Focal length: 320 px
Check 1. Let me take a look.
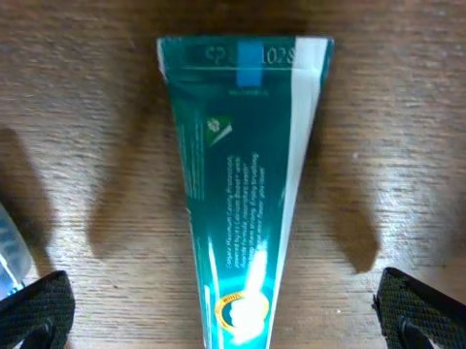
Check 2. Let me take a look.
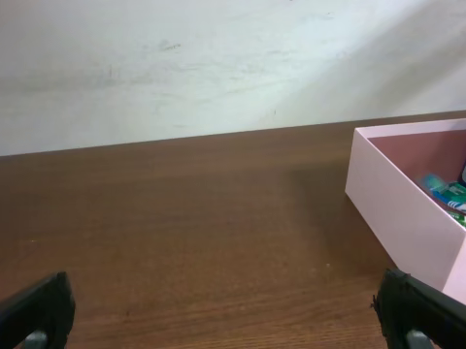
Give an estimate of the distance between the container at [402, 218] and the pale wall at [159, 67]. 45.5 centimetres
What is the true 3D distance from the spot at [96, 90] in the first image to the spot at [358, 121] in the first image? 6.5 centimetres
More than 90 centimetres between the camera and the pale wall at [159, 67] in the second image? no
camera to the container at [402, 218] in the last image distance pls 29.7 centimetres
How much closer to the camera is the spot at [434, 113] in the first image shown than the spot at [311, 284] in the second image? 22.7 centimetres
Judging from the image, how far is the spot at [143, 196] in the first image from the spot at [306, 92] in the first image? 5.4 centimetres
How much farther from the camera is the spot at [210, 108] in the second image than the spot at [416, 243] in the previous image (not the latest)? 50.8 centimetres
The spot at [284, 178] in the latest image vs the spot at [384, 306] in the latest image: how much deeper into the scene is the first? 37.9 centimetres
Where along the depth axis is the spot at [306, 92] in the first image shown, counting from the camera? 6.7 centimetres
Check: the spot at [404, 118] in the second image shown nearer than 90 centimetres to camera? yes
